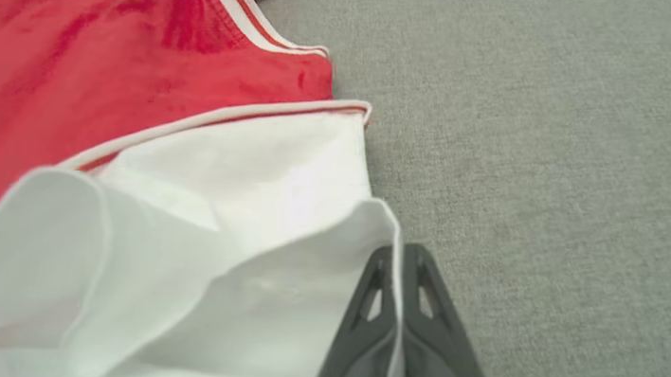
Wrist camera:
(1) Depth estimate for the surface at column 219, row 109, please.
Solution: 20.1 centimetres
(2) For this image, is the camera closer to the surface at column 487, row 237 or not, when compared with the surface at column 280, row 46?
Solution: yes
(3) how far the surface at column 591, row 351 from the surface at column 219, row 109
Solution: 16.6 centimetres
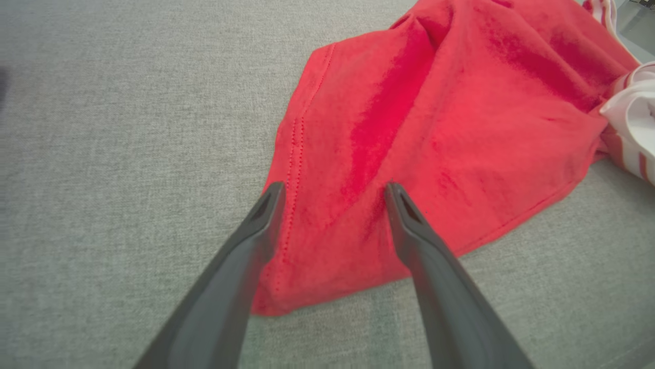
(4) Depth estimate for the surface at column 109, row 185, please.
Solution: 11.5 centimetres
(5) For this image, is the camera closer to the surface at column 321, row 185 or not, when compared with the surface at column 306, row 74?
Solution: yes
(6) how far the surface at column 342, row 346 from the surface at column 109, row 185
Solution: 12.7 centimetres
